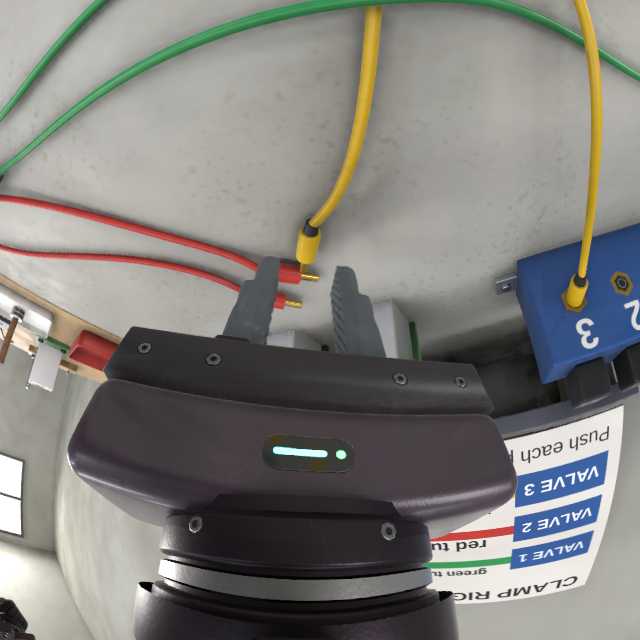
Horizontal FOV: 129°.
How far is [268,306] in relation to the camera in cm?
11.7

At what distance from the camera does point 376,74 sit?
0.091m

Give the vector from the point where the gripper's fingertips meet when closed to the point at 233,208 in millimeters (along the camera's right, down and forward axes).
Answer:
(-46, -45, 1)

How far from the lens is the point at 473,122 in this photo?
105 millimetres

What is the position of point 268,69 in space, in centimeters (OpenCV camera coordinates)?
(-2.3, -11.0, 8.9)

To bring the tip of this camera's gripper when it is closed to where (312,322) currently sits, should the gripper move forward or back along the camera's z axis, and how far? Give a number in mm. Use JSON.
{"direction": "forward", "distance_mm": 133}

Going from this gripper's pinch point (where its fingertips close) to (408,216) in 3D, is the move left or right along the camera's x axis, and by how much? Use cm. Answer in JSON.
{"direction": "right", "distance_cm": 6.4}

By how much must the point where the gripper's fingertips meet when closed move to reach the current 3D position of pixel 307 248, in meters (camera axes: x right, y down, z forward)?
(0.000, -0.021, 0.016)

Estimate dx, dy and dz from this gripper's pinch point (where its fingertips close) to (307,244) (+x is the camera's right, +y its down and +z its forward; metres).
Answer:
(0.000, -0.022, 0.012)

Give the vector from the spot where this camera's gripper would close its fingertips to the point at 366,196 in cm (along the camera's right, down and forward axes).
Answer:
(3.5, -4.8, -0.6)

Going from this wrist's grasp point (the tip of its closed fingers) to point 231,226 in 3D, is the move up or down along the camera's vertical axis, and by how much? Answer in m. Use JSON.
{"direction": "up", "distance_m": 0.037}

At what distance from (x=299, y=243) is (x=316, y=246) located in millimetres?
11

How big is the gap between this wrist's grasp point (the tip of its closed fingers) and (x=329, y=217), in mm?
43

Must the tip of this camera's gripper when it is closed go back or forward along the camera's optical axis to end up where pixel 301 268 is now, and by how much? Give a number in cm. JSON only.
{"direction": "forward", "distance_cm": 4.0}

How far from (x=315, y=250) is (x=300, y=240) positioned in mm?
13

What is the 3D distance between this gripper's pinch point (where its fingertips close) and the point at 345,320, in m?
0.055

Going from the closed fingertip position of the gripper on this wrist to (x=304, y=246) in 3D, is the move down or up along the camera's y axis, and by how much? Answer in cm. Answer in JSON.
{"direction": "up", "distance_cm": 2.2}

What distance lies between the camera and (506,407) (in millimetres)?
385

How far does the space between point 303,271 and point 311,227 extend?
0.147ft

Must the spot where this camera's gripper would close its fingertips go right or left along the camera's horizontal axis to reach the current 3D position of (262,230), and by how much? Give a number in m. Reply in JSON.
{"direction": "left", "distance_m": 0.031}
